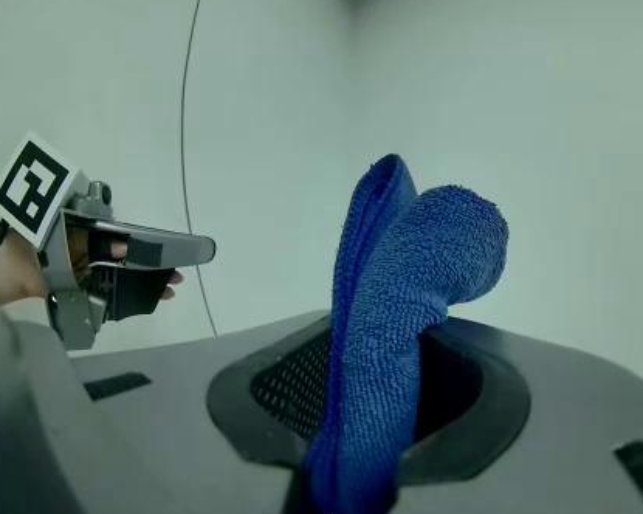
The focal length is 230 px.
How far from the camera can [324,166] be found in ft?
3.34

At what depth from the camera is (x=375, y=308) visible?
7.8 cm

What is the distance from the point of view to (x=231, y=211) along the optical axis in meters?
0.75

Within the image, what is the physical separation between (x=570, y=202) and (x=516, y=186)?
0.679 feet

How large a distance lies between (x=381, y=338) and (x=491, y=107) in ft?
3.36

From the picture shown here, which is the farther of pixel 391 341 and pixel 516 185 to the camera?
pixel 516 185

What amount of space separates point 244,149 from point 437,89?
2.793 ft

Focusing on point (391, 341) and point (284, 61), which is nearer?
point (391, 341)

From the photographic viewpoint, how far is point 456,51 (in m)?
0.66

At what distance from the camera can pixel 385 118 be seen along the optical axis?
962 mm

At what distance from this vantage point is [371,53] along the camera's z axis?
37.35 inches

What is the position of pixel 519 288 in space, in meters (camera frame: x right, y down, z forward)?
(0.702, 0.156, 0.679)

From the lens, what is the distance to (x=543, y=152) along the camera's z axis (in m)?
0.54

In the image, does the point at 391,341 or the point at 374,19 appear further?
the point at 374,19

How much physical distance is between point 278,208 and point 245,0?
2.739ft

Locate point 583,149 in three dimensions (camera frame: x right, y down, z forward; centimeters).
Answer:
(88.2, -31.7, 42.8)

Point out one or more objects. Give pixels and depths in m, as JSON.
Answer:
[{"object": "blue cloth", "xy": [403, 273], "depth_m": 0.078}]

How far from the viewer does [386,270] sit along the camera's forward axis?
0.265ft
